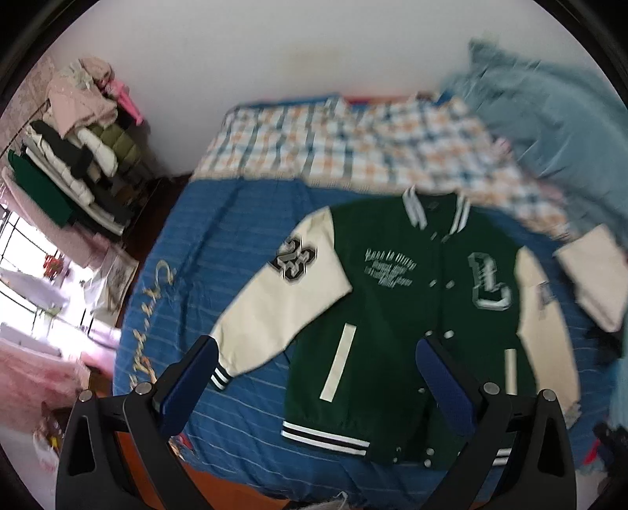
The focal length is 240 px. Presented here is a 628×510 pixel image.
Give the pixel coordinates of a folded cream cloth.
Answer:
(596, 274)

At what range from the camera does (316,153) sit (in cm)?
72.2

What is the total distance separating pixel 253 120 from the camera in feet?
2.907

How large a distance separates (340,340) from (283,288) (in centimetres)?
17.2

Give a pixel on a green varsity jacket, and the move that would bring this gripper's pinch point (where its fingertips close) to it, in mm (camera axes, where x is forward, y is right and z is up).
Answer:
[397, 314], offset (334, 163, -63)

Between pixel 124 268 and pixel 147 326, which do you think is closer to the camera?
pixel 147 326

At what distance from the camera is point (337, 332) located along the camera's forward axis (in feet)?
1.531

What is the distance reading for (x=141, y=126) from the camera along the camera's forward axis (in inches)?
42.66

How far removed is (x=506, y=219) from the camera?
50.9 centimetres

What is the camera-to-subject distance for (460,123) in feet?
2.044

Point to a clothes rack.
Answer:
(70,165)

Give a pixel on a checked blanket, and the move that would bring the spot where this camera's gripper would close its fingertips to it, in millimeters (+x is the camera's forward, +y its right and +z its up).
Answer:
(353,144), offset (580, 120, 431)

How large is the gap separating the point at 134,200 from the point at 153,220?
0.970 feet

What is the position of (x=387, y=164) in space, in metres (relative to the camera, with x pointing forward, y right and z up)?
(0.651, 0.212, 0.301)

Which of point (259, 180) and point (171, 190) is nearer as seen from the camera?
point (259, 180)

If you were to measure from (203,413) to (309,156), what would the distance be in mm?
778

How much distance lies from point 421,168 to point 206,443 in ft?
2.945

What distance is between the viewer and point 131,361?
0.477 m

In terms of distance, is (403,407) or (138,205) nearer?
(403,407)

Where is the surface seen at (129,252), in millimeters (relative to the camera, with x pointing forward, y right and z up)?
(1310, -1316, 93)

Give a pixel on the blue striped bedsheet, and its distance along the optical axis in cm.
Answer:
(220, 251), 60.5 cm

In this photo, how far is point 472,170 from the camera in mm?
577
